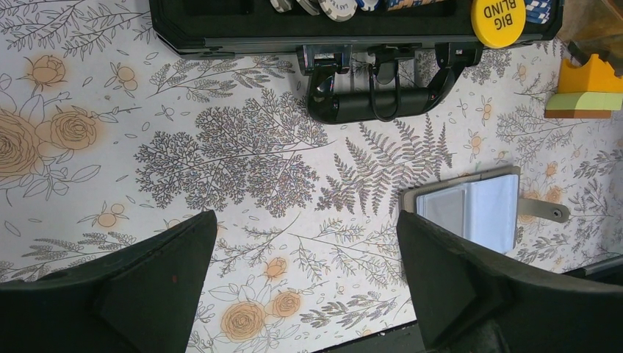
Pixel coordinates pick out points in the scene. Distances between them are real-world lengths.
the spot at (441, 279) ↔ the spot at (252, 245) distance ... 19.8 cm
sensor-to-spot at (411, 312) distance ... 35.1 cm
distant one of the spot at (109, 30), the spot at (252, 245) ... the spot at (252, 245)
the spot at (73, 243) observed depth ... 22.7 cm
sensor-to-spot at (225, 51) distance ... 20.5 cm
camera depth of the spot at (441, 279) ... 10.1 cm
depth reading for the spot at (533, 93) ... 35.3 cm
